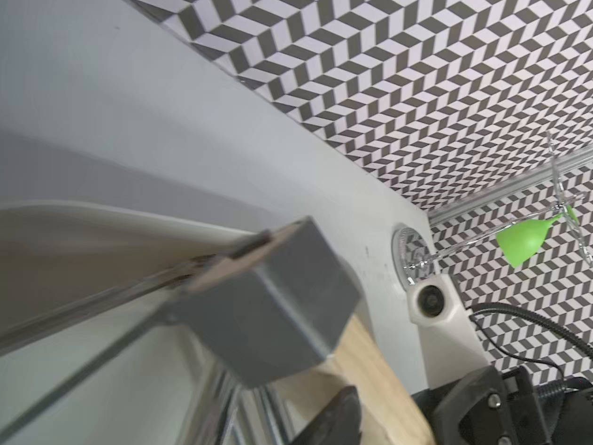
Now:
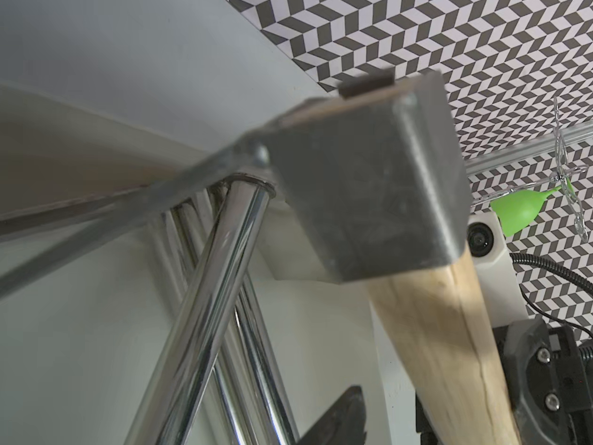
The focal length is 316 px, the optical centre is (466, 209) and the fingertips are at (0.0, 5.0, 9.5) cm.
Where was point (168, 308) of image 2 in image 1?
[193, 376]
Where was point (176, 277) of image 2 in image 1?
[201, 349]
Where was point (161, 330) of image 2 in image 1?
[187, 394]
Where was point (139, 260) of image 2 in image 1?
[171, 340]
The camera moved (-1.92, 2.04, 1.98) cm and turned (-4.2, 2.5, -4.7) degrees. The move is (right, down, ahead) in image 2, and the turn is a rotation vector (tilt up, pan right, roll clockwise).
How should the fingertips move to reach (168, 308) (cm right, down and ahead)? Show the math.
Match in image 1: (193, 376)
Lens distortion: small, but non-square pixels can throw off triangulation
Depth by eye ≈ 22.0 cm
Right of the camera ≈ -21.0 cm
Down from the camera ≈ 6.4 cm
Offset = (right, down, depth) − fingertips = (-21.0, 6.4, 22.0) − (0.0, 5.0, 9.5) = (-21.0, 1.4, 12.5) cm
Between the fingers? no
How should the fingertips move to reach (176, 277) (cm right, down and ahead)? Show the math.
Match in image 1: (201, 349)
Lens distortion: small, but non-square pixels can throw off triangulation
Depth by eye ≈ 21.9 cm
Right of the camera ≈ -20.3 cm
Down from the camera ≈ 4.4 cm
Offset = (right, down, depth) − fingertips = (-20.3, 4.4, 21.9) − (0.0, 5.0, 9.5) = (-20.3, -0.6, 12.4) cm
Between the fingers? no
